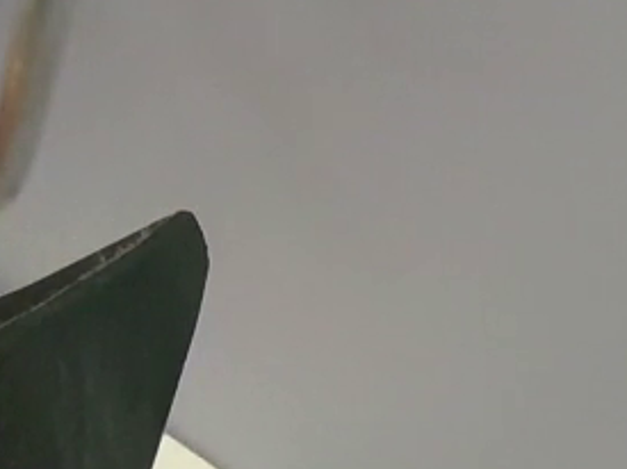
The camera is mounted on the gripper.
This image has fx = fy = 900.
> The spot at 160,99 is how far from the camera? [cm] Round it. Use a full sentence.
As far as I can tell, the spot at 160,99 is 48 cm from the camera.
> The spot at 190,256 is how far from the camera? [cm] Round it. Use a full sentence.
As far as I can tell, the spot at 190,256 is 15 cm from the camera.
> The spot at 133,149 is how far from the camera? [cm] Round it. Use a full sentence.
As far as I can tell, the spot at 133,149 is 49 cm from the camera.
> The spot at 302,433 is how far from the camera? [cm] Round it. Use a full sentence.
As far as I can tell, the spot at 302,433 is 58 cm from the camera.
> The spot at 151,192 is how far from the camera? [cm] Round it. Use a full sentence.
As far as I can tell, the spot at 151,192 is 50 cm from the camera.
> The spot at 106,317 is how far from the camera? [cm] Round it. Use a full sentence.
As far as I can tell, the spot at 106,317 is 12 cm from the camera.
